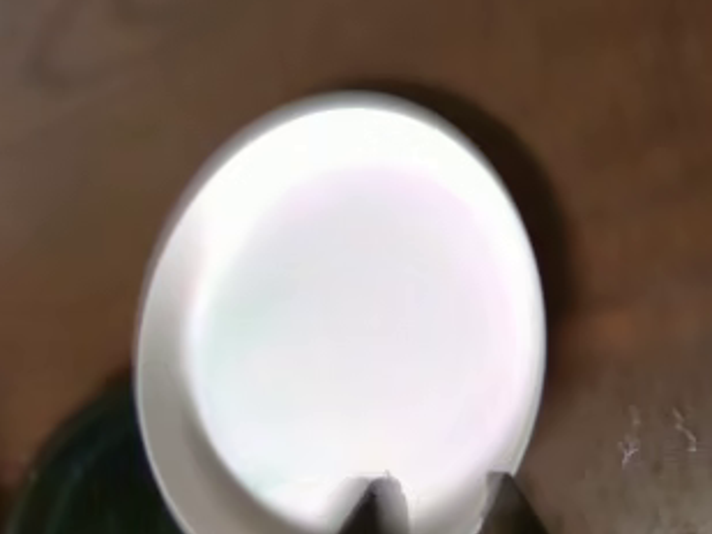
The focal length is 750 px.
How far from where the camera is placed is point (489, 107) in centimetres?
27.4

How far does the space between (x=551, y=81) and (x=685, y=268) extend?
0.08m

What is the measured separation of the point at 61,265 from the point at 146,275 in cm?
8.4

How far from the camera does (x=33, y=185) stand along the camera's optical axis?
1.574ft

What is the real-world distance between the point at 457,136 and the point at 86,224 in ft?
0.84

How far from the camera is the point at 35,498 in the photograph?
0.45m

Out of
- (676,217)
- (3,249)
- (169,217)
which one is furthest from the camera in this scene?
(3,249)

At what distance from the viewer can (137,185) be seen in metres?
0.41

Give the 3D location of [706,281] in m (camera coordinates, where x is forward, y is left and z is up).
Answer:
(0.225, -0.110, -0.005)

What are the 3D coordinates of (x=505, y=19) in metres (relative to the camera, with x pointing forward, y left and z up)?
(0.269, -0.055, 0.091)

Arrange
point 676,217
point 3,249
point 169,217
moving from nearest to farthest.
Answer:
point 676,217
point 169,217
point 3,249

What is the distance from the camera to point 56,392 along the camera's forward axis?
1.528 ft

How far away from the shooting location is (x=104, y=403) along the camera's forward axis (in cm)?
40.5

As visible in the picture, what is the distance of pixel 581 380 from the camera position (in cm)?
25.2

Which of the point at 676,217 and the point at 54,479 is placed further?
the point at 54,479

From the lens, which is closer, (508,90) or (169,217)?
(508,90)

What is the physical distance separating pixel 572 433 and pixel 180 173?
0.24 metres

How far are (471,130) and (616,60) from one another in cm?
6.0

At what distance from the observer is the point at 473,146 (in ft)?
0.91

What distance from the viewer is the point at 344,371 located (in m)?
0.32

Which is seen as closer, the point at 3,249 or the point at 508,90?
the point at 508,90

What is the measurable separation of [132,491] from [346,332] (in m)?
0.18

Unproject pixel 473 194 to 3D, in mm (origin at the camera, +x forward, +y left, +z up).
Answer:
(275, -44, 27)
